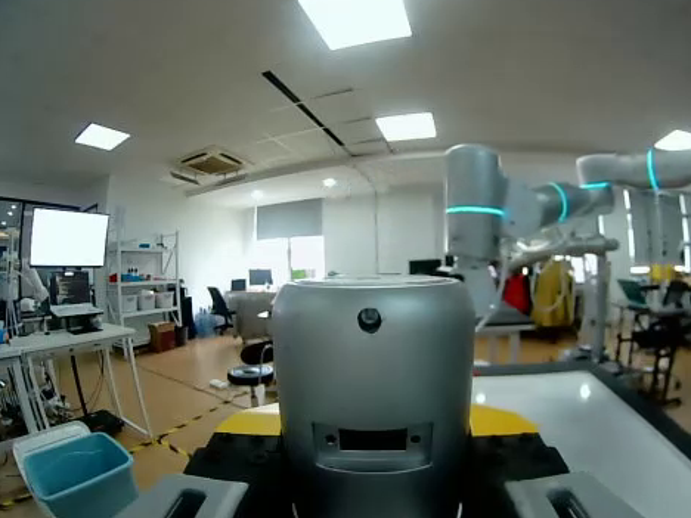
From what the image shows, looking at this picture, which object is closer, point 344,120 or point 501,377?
point 501,377

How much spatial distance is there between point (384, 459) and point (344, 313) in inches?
1.49

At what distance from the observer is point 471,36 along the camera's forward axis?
1.649 meters

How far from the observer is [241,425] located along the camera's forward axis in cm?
8.4

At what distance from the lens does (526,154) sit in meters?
3.455

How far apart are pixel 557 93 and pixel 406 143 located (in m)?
2.011

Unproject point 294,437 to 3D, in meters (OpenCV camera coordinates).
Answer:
(-0.014, 0.046, 0.071)

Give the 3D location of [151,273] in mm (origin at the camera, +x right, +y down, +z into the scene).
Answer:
(-3078, 195, 4251)

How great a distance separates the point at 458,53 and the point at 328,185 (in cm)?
339.3

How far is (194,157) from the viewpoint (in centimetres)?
368.9

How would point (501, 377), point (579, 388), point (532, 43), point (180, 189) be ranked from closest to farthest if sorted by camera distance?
1. point (579, 388)
2. point (501, 377)
3. point (532, 43)
4. point (180, 189)

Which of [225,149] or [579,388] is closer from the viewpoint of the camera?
[579,388]

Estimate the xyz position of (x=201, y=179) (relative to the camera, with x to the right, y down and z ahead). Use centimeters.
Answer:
(-235.8, -129.4, 459.6)

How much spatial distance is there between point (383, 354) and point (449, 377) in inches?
0.70

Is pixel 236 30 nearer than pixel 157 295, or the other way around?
pixel 236 30

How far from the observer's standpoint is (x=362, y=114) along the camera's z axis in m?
2.993

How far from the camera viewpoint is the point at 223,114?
2.745 meters

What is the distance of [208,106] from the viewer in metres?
2.544

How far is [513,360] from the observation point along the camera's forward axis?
1434mm

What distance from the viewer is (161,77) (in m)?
1.913

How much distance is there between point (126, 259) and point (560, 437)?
5067 mm

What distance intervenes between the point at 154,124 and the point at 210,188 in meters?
2.199

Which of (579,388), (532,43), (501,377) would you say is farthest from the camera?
(532,43)
